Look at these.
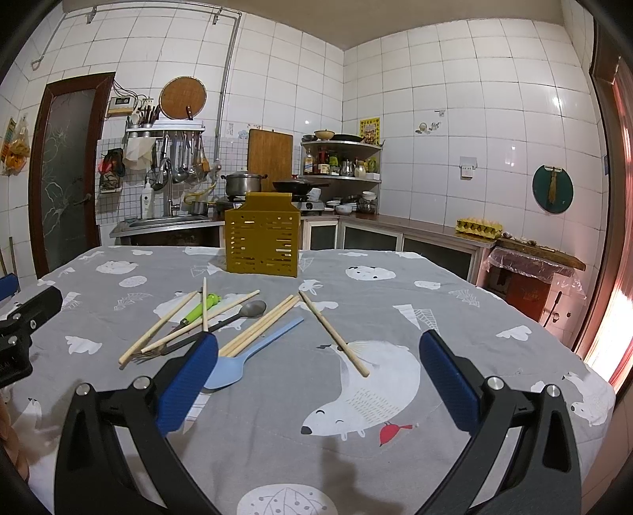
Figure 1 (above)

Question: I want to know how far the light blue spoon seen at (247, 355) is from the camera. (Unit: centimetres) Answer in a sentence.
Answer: It's roughly 23.7 cm from the lens.

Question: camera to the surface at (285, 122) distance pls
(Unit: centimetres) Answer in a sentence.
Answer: That's 193.9 cm.

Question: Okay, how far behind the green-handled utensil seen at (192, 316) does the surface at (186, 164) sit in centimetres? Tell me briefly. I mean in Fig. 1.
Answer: by 117.5 cm

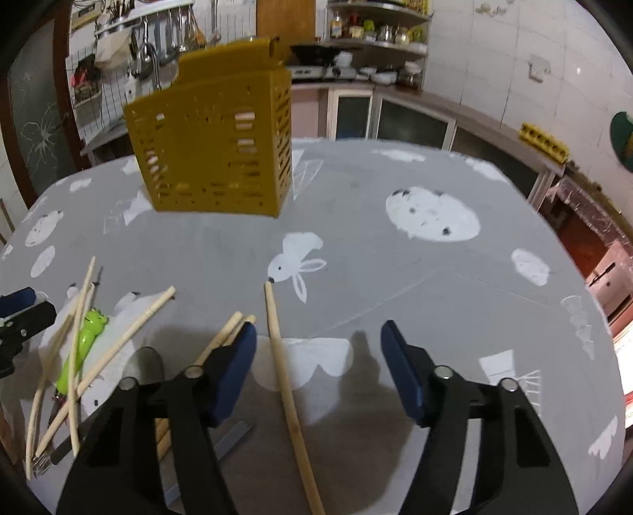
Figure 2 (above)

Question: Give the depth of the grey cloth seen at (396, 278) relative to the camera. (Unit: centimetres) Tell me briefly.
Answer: Around 17.6 cm.

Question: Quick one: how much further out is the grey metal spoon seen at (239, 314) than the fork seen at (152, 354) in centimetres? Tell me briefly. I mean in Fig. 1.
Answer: By about 10.7 cm.

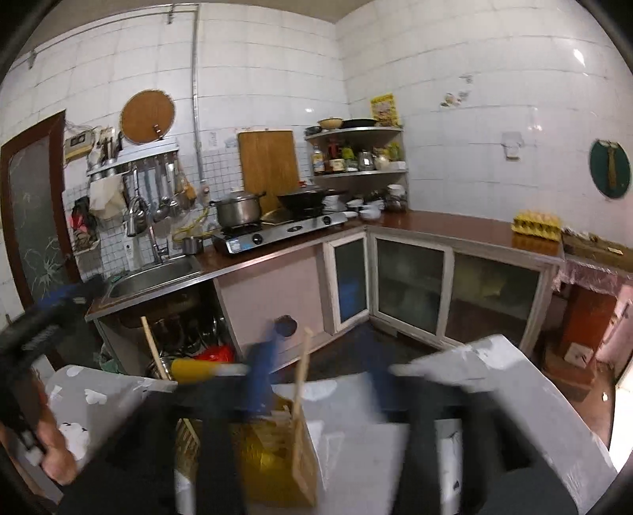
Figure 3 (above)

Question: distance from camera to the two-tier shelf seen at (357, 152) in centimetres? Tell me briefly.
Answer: Maybe 176.6 cm.

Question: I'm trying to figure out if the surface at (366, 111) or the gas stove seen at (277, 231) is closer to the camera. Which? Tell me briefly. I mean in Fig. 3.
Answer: the gas stove seen at (277, 231)

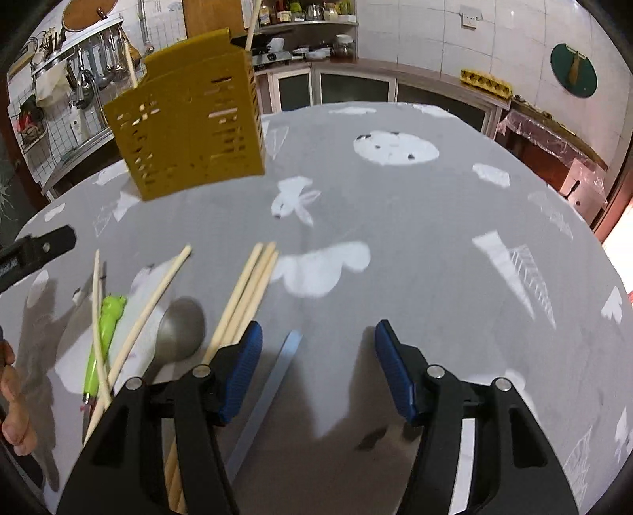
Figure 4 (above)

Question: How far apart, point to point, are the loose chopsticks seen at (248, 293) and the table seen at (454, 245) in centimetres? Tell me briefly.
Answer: 15.1 cm or so.

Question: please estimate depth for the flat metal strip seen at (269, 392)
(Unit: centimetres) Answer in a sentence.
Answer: It's 10.9 cm away.

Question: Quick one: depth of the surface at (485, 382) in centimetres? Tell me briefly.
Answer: Around 10.0 cm.

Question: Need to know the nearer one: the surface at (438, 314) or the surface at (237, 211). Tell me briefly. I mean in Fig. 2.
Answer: The surface at (438, 314), it seems.

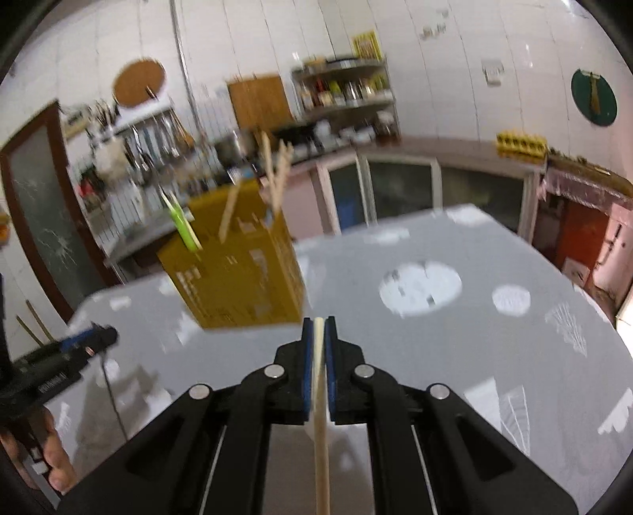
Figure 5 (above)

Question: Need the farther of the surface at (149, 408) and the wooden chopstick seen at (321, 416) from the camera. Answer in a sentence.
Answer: The surface at (149, 408), it's more distant.

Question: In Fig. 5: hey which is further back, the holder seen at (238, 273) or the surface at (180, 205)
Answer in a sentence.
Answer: The surface at (180, 205) is farther.

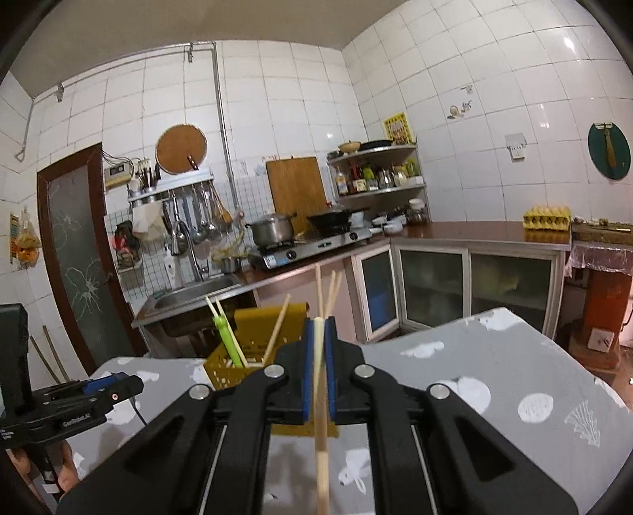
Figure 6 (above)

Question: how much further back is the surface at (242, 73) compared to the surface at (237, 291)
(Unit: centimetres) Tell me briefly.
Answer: About 41.5 cm further away.

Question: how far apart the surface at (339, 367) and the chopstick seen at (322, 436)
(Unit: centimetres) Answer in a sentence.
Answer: The distance is about 4.4 cm.

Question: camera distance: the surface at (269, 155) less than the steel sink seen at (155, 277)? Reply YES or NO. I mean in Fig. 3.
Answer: NO

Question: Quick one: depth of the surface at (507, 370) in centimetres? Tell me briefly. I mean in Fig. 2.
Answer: Roughly 12.0 cm.

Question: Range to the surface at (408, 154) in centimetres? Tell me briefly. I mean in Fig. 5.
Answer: Estimated at 114.6 cm.

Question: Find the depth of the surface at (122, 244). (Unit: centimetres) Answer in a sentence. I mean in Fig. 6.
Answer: It's roughly 117.2 cm from the lens.

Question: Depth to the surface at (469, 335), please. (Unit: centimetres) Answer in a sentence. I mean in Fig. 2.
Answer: It's 14.1 cm away.

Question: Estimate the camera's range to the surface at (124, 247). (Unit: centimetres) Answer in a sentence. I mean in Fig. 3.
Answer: Its depth is about 106.9 cm.

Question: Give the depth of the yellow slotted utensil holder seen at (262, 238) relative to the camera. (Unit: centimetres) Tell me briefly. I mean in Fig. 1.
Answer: 47.5 cm.

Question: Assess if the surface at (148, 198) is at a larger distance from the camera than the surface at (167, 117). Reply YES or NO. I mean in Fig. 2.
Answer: YES

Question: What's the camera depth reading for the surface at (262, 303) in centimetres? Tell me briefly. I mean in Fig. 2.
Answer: Depth: 15.8 cm.

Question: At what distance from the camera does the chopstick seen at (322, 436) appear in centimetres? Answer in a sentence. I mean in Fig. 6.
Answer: The depth is 9.1 cm.

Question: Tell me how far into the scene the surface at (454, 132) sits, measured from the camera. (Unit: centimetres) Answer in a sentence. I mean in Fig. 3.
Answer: That's 126.5 cm.

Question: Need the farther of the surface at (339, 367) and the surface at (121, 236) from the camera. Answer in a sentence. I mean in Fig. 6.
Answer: My answer is the surface at (121, 236).

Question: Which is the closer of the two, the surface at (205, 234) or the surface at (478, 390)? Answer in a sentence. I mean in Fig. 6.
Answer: The surface at (478, 390) is nearer.

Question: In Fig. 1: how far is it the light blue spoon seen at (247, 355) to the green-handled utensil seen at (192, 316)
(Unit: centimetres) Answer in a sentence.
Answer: That's roughly 11.5 cm.

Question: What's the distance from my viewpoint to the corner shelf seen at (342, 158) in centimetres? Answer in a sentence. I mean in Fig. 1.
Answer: I'd estimate 220.0 cm.

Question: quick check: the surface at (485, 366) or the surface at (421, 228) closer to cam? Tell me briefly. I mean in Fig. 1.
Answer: The surface at (485, 366), it seems.

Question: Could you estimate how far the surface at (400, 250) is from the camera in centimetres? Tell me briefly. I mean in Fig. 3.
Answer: 130.3 cm from the camera.

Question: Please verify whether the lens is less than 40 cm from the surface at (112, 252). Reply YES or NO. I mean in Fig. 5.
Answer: NO

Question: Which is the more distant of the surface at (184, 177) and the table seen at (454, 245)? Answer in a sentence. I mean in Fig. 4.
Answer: The farther one is the surface at (184, 177).

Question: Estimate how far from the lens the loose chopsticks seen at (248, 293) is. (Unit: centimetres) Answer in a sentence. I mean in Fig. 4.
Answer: The camera is 14.3 cm from the loose chopsticks seen at (248, 293).

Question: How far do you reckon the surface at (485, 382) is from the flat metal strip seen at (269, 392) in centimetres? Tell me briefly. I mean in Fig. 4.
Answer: About 12.0 cm apart.

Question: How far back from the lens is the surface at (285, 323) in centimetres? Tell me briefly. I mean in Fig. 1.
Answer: Roughly 31.5 cm.

